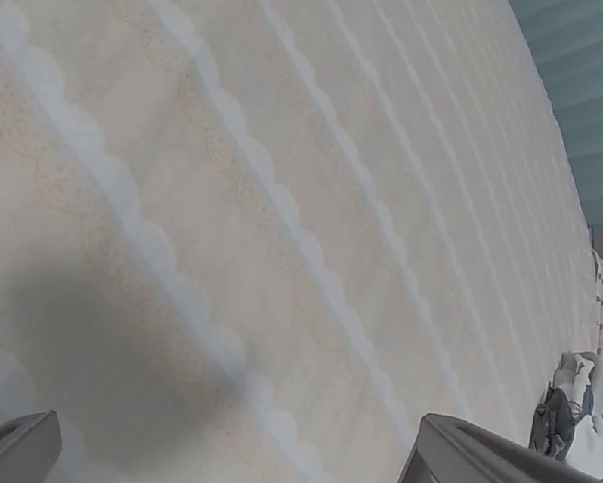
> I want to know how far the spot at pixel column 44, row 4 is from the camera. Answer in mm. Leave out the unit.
127
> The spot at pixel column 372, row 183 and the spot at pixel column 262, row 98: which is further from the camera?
spot at pixel column 372, row 183
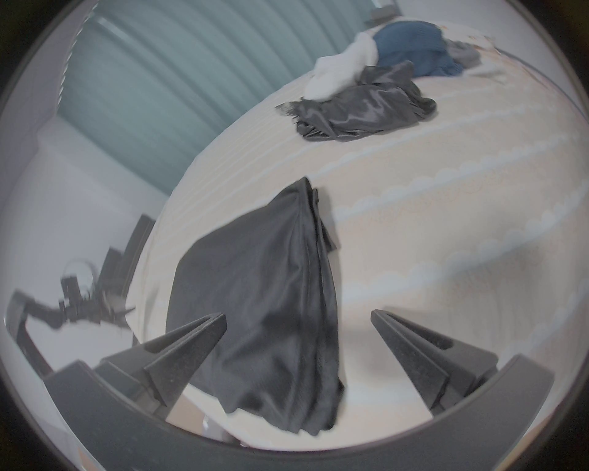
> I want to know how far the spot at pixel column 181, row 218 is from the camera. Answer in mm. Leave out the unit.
493
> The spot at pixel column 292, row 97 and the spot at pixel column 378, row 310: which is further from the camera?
spot at pixel column 292, row 97
